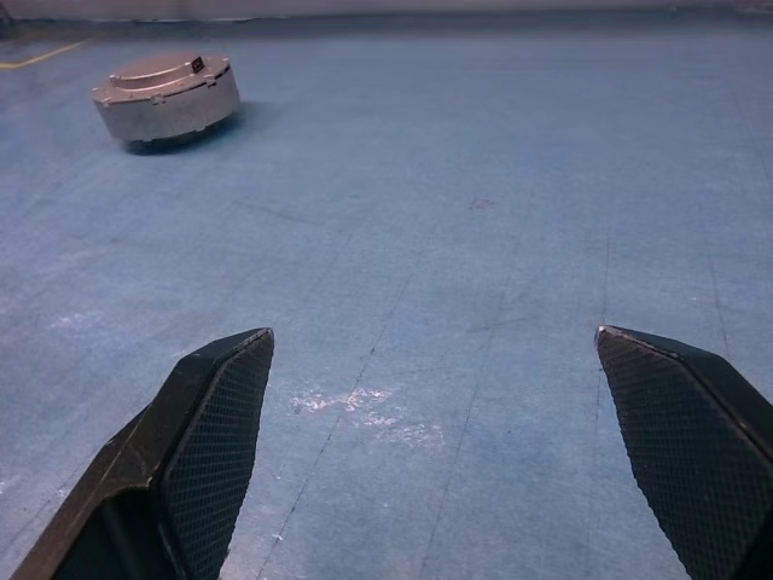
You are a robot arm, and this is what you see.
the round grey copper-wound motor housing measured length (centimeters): 9.4
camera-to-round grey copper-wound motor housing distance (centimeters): 31.9
